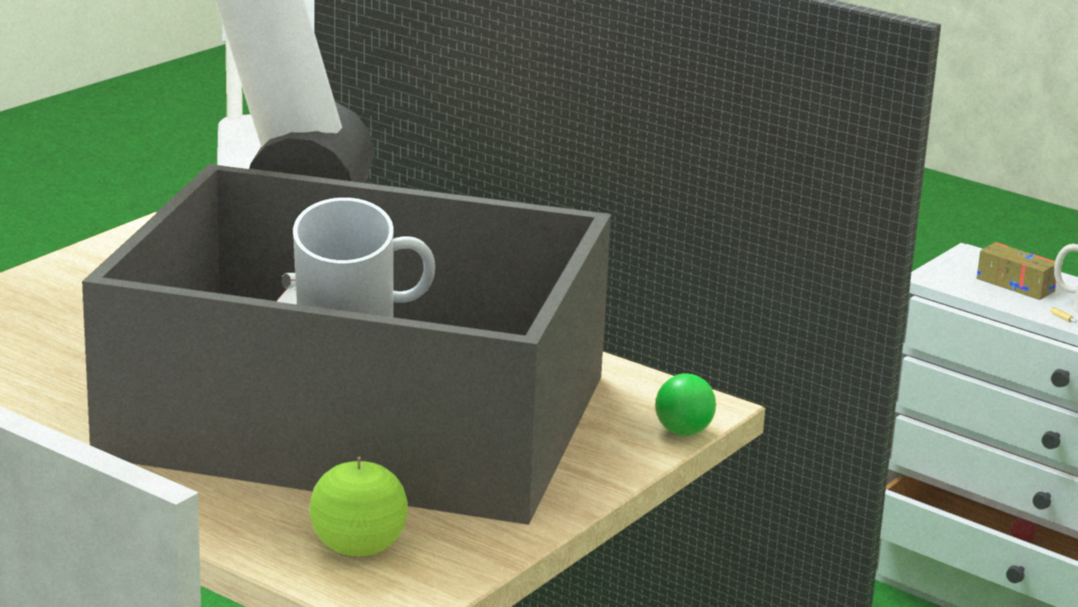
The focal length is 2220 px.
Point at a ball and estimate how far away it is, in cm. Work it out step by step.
Position in the image: (685, 405)
Edge pixels: (655, 405), (716, 405)
Size in pixels = 716 - 655 = 61 px
Actual size ≈ 5.5 cm
Distance = focal length * actual size / size in pixels = 2220 * 5.5 / 61 = 200.2 cm
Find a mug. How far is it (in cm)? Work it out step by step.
Position in the image: (349, 241)
Edge pixels: (355, 312), (370, 203)
Size in pixels = sqrt((370 - 355)^2 + (312 - 203)^2) = 110 px
Actual size ≈ 9.8 cm
Distance = focal length * actual size / size in pixels = 2220 * 9.8 / 110 = 197.8 cm
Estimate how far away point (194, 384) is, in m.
1.91
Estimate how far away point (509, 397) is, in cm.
184.1
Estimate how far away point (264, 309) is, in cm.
186.3
